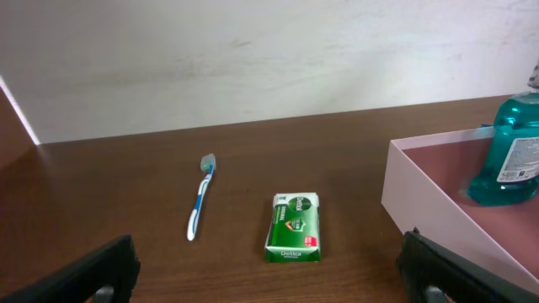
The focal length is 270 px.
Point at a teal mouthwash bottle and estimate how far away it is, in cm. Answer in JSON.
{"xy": [504, 184], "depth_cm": 30.3}
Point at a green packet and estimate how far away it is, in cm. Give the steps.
Location: (292, 241)
Edge pixels: (270, 228), (318, 226)
Apparent size = √((318 − 270)² + (228 − 226)²) = 48 px
Physical size ≈ 5.2 cm
Depth = focal length × physical size ÷ apparent size = 270 × 5.2 ÷ 48 = 29.2 cm
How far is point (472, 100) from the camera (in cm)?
60.0
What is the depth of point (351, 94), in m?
0.602
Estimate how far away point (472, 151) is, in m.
0.320
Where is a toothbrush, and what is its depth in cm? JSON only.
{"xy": [208, 164], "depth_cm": 46.2}
